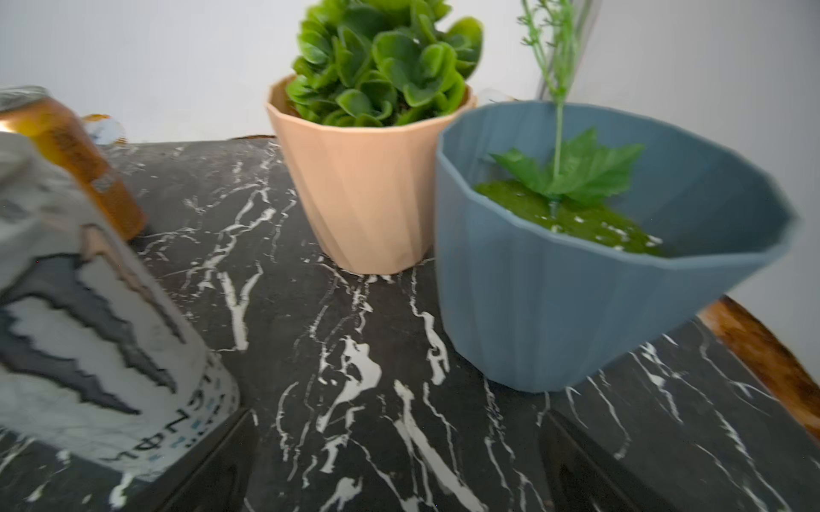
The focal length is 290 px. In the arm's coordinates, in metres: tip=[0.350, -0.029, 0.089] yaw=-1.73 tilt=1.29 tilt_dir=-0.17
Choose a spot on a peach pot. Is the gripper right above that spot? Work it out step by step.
Peach pot: pixel (363, 173)
Where the gripper would land: (396, 483)
Error right in the image: about -0.020 m
Error up in the image: about 0.114 m
Image right, in the arm's axes = (cos(yaw), sin(yaw)) = (cos(-1.73), sin(-1.73)) = (-0.159, -0.987)
Image up, in the arm's axes = (-sin(yaw), cos(yaw)) = (0.987, -0.159)
Move = error right * image right + error up * image up = -0.020 * (-0.159, -0.987) + 0.114 * (0.987, -0.159) = (0.116, 0.002) m
Target = tip + move = (0.350, -0.029) + (0.116, 0.002) = (0.466, -0.027) m
Distance to move = sqrt(0.116^2 + 0.002^2) = 0.116 m
Lined up (within 0.02 m)? 0.116 >= 0.02, so no
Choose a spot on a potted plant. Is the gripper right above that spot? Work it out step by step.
Potted plant: pixel (368, 102)
Where the gripper would land: (396, 483)
Error right in the image: about -0.018 m
Error up in the image: about 0.137 m
Image right, in the arm's axes = (cos(yaw), sin(yaw)) = (cos(-1.73), sin(-1.73)) = (-0.159, -0.987)
Image up, in the arm's axes = (-sin(yaw), cos(yaw)) = (0.987, -0.159)
Move = error right * image right + error up * image up = -0.018 * (-0.159, -0.987) + 0.137 * (0.987, -0.159) = (0.138, -0.004) m
Target = tip + move = (0.350, -0.029) + (0.138, -0.004) = (0.488, -0.033) m
Distance to move = sqrt(0.138^2 + (-0.004)^2) = 0.138 m
Lined up (within 0.02 m)? 0.138 >= 0.02, so no
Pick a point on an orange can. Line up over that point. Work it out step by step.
Orange can: pixel (83, 161)
Where the gripper would land: (396, 483)
Error right in the image: about -0.248 m
Error up in the image: about 0.177 m
Image right, in the arm's axes = (cos(yaw), sin(yaw)) = (cos(-1.73), sin(-1.73)) = (-0.159, -0.987)
Image up, in the arm's axes = (-sin(yaw), cos(yaw)) = (0.987, -0.159)
Move = error right * image right + error up * image up = -0.248 * (-0.159, -0.987) + 0.177 * (0.987, -0.159) = (0.214, 0.217) m
Target = tip + move = (0.350, -0.029) + (0.214, 0.217) = (0.564, 0.188) m
Distance to move = sqrt(0.214^2 + 0.217^2) = 0.305 m
Lined up already (within 0.02 m)? 0.305 >= 0.02, so no
